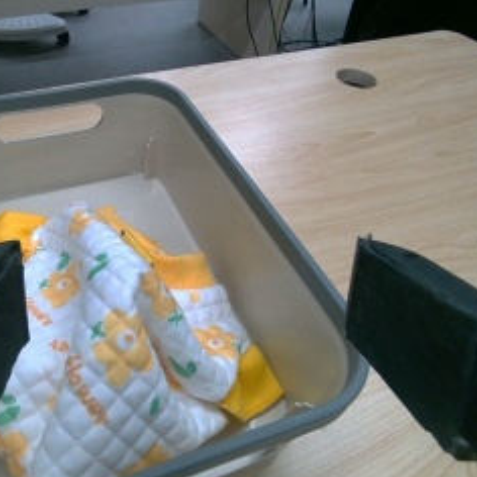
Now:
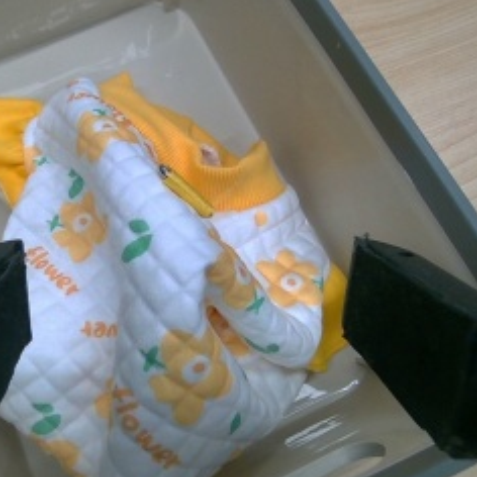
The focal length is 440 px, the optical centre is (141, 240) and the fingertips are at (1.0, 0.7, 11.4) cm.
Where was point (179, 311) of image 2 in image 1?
[120, 297]
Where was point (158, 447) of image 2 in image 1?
[92, 401]
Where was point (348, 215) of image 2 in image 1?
[266, 312]
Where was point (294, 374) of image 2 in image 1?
[214, 413]
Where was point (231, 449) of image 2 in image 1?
[151, 439]
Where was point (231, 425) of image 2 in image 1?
[151, 406]
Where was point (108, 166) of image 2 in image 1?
[88, 233]
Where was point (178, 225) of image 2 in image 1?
[127, 255]
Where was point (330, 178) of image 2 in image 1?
[253, 285]
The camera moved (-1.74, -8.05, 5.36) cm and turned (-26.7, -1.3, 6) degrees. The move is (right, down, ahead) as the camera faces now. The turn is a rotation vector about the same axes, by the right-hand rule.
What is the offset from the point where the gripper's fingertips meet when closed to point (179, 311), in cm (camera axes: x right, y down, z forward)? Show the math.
In image 1: (120, 297)
Lens distortion: small
Corrected for the turn = (120, 297) rotated by (26.7, 1.3, -6) degrees = (124, 88)
Shift in y = 88 - 311 = -223 px
Pixels from centre = 88 - 240 = -152 px
Depth = (focal length × move down - pixels from centre × move ahead) / shift = (440 × (-8.05) - (-152) × 5.36) / (-223) = (-3542 - (-814.72)) / (-223) = -2727.28 / (-223) = 12.2 cm
Right of the camera = (x - centre x) × depth / focal length = (179 - 141) × 12.2 / 440 = 1.1 cm
Down from the camera = (y - centre y) × depth / focal length = (311 - 240) × 12.2 / 440 = 2.0 cm
Offset = (right, down, depth) - fingertips = (1.1, 2.0, 12.2) - (1.0, 0.7, 11.4) = (0.1, 1.3, 0.8) cm
Between the fingers? maybe
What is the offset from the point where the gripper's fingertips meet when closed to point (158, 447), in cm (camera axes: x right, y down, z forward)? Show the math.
In image 1: (92, 401)
Lens distortion: small
Corrected for the turn = (92, 401) rotated by (26.7, 1.3, -6) degrees = (110, 193)
Shift in y = 193 - 447 = -254 px
Pixels from centre = 193 - 240 = -47 px
Depth = (focal length × move down - pixels from centre × move ahead) / shift = (440 × (-8.05) - (-47) × 5.36) / (-254) = (-3542 - (-251.92)) / (-254) = -3290.08 / (-254) = 13.0 cm
Right of the camera = (x - centre x) × depth / focal length = (158 - 141) × 13.0 / 440 = 0.5 cm
Down from the camera = (y - centre y) × depth / focal length = (447 - 240) × 13.0 / 440 = 6.1 cm
Offset = (right, down, depth) - fingertips = (0.5, 6.1, 13.0) - (1.0, 0.7, 11.4) = (-0.5, 5.4, 1.6) cm
Between the fingers? no
